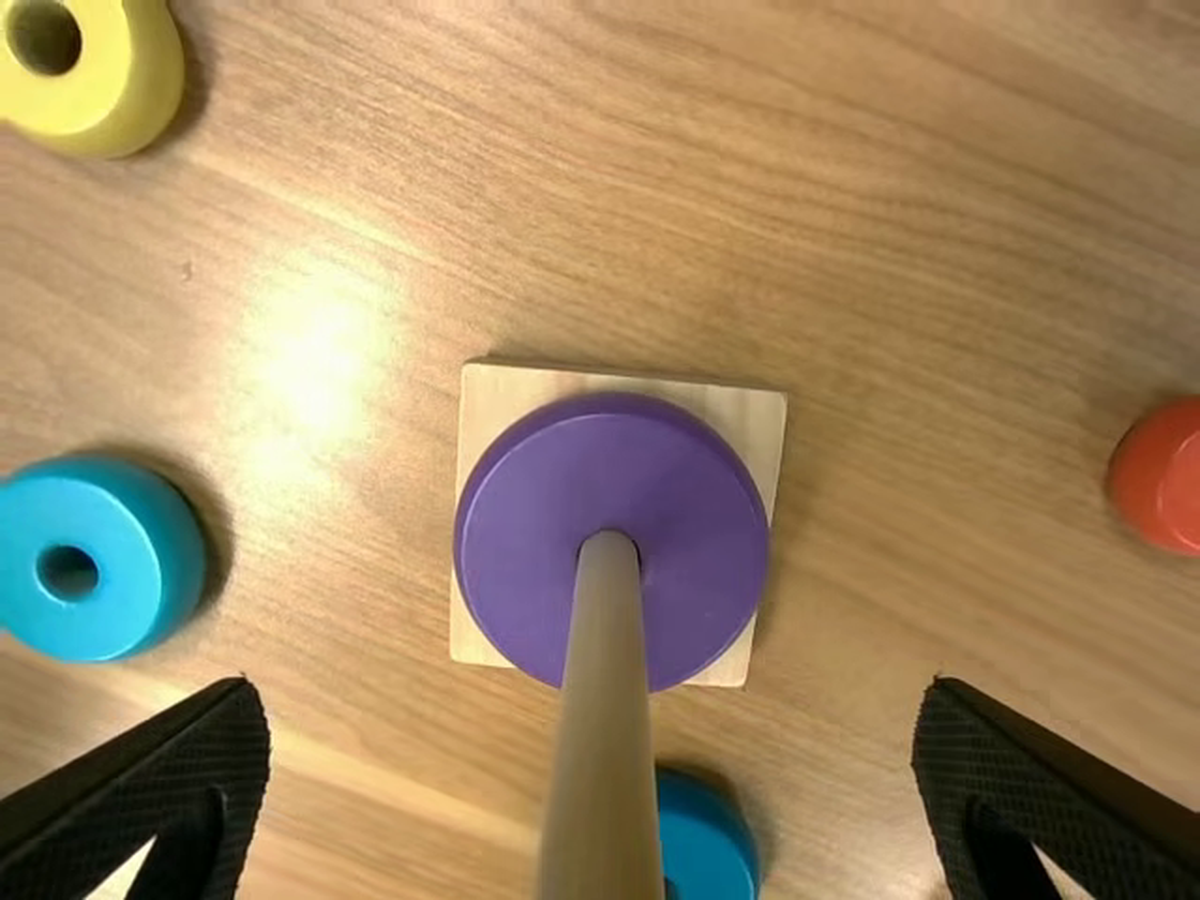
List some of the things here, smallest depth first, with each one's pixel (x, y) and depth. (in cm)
purple ring: [644, 467], 16.8 cm
blue ring: [143, 540], 19.9 cm
blue ring: [709, 852], 21.5 cm

